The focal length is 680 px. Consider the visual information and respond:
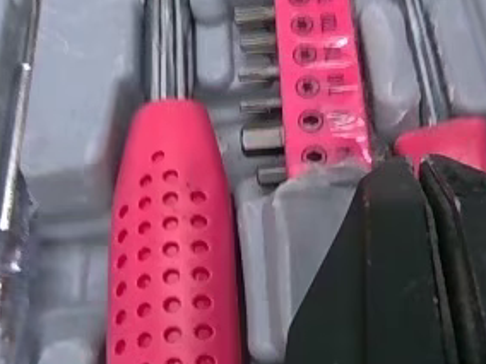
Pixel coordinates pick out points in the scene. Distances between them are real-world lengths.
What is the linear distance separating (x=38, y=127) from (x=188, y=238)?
0.118ft

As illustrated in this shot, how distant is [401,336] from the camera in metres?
0.060

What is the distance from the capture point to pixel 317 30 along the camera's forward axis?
0.130 m

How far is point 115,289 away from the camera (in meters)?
0.115

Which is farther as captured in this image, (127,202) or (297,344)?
(127,202)

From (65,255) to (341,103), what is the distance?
54 mm

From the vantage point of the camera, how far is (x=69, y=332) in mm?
116

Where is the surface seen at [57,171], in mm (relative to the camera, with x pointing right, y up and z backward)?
(-31, 2, -124)

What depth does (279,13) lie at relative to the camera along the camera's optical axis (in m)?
0.134

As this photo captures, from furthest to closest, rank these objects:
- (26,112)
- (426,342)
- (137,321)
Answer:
(26,112) > (137,321) > (426,342)

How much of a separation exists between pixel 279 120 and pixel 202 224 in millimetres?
26

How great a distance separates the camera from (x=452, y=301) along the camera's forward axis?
6.5 cm

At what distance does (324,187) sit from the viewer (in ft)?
0.381

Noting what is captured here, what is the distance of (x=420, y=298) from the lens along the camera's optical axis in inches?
2.49

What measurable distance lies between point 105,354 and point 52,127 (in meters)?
0.041

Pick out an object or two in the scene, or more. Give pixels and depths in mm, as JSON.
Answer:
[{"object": "pink-gripped hammer", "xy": [161, 263], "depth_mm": 113}]

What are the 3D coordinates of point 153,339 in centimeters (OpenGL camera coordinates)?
(-1.3, -2.3, -10.8)

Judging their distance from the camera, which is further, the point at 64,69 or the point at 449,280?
the point at 64,69
